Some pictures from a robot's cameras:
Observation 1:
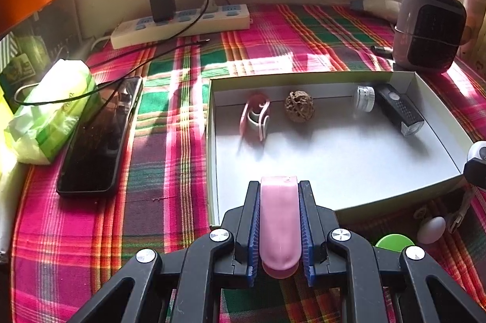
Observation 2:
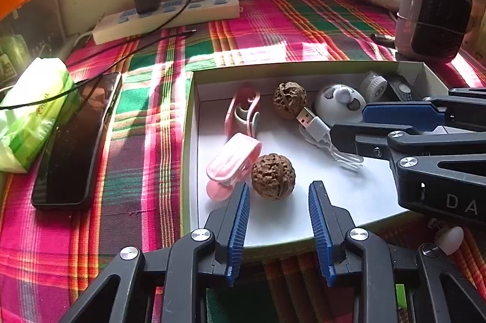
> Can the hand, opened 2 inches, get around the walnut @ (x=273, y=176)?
Yep.
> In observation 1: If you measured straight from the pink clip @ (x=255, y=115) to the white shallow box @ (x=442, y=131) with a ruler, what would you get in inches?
7.9 inches.
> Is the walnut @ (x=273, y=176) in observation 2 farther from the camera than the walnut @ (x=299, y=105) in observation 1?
Nope.
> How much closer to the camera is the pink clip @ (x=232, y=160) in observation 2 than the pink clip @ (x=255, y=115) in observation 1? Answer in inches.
3.0 inches.
